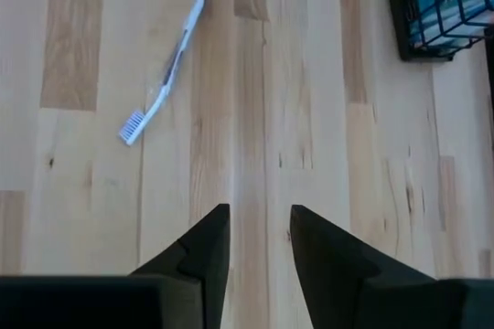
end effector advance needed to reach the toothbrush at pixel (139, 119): 0.17m.
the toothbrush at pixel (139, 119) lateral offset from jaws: 0.10m to the left.
